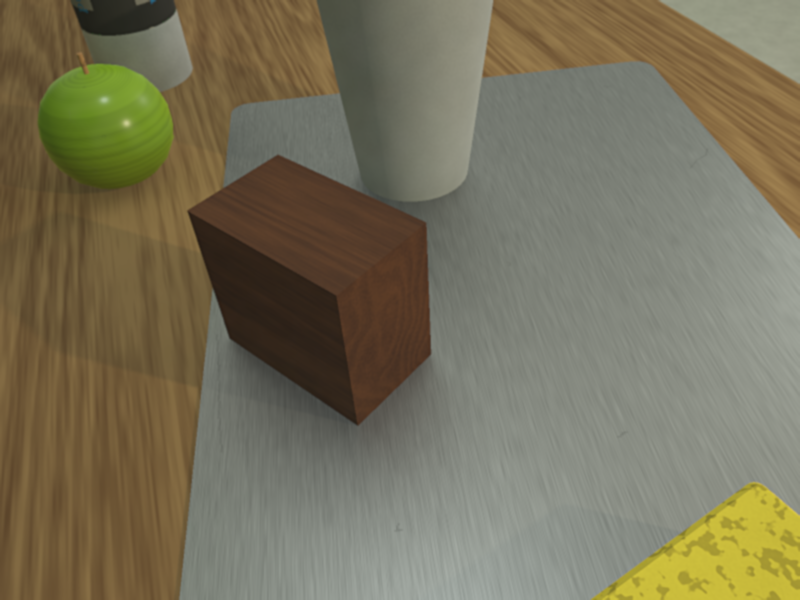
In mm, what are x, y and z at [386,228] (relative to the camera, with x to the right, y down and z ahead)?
(-4, -24, 232)

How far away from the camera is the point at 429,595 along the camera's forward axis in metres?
0.21

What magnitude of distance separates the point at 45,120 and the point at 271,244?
18.5cm

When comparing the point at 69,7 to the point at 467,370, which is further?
the point at 69,7

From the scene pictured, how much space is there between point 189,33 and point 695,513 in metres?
0.47

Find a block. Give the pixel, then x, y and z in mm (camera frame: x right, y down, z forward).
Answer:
[319,282], at (-25, -5, 215)

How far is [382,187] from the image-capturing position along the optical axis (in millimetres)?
351

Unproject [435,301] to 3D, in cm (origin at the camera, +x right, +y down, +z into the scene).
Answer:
(1.5, 0.1, 30.0)

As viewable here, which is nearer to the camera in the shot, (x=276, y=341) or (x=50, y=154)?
(x=276, y=341)

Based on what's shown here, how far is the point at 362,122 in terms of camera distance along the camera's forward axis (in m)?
0.33

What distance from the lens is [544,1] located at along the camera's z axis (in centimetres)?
52.6

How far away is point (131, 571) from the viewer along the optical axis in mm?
222

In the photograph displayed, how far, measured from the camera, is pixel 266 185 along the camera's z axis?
25.4cm

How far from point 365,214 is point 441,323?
0.07 meters

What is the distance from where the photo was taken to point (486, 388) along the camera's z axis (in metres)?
0.27

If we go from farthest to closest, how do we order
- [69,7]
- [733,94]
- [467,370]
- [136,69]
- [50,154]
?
[69,7] → [136,69] → [733,94] → [50,154] → [467,370]

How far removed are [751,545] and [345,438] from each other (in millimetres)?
132

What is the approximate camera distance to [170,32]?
44.3cm
